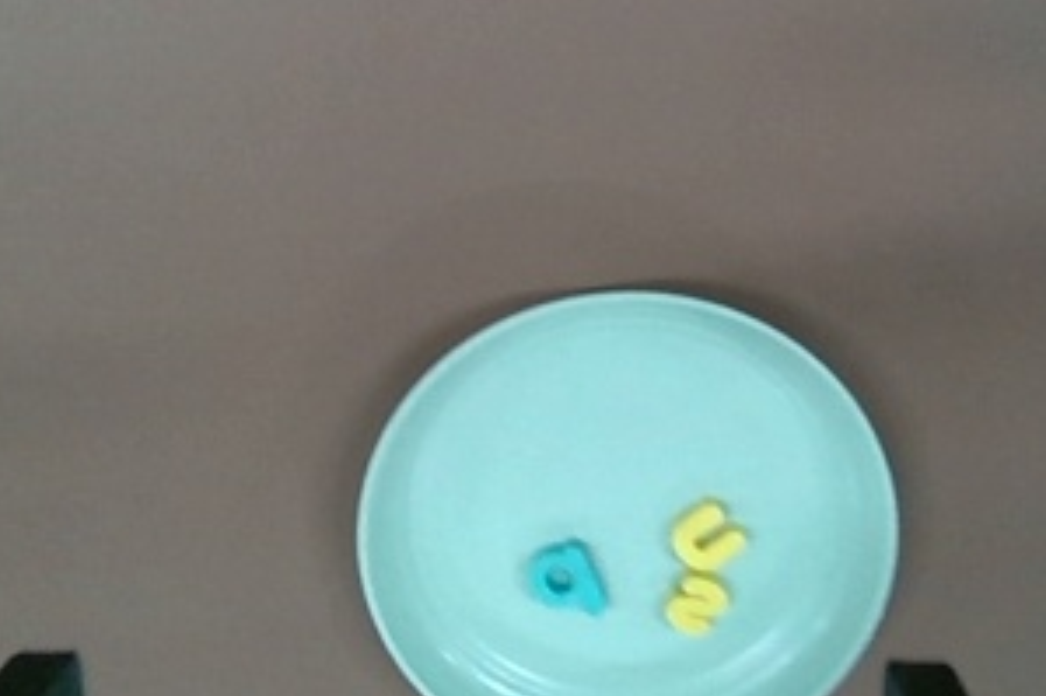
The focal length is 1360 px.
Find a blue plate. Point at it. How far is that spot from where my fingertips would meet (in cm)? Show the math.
Where the fingertips would meet: pixel (496, 690), depth ≈ 16.4 cm
Blue plate: pixel (543, 463), depth ≈ 51.1 cm
Ahead = object depth - fingertip depth = 51.1 - 16.4 = 34.7 cm
Right of the fingertips ≈ -0.5 cm
Down from the fingertips ≈ 4.0 cm
Straight-line distance = √(ahead² + right² + down²) = √(34.7² + (-0.5)² + 4.0²) = 34.9 cm
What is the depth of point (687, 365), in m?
0.500
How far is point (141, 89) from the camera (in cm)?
47.5
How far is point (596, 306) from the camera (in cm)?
49.1
